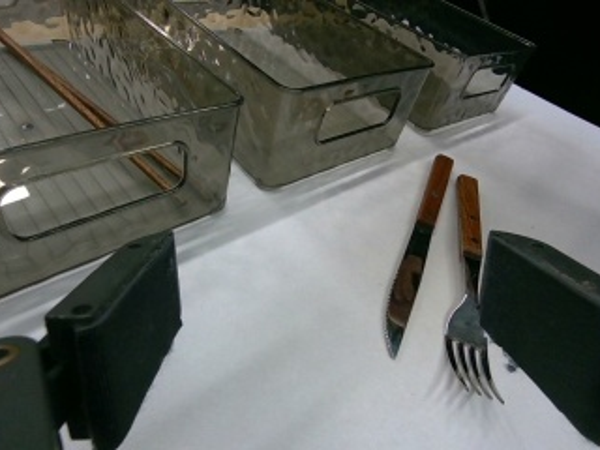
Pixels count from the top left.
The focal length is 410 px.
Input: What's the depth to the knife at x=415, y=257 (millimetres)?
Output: around 259 millimeters
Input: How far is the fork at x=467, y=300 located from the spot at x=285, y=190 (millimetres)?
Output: around 137 millimeters
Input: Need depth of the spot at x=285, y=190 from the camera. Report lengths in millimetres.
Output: around 285 millimeters
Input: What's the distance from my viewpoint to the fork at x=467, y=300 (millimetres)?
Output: around 244 millimeters
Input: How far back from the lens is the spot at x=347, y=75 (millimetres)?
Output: around 380 millimeters
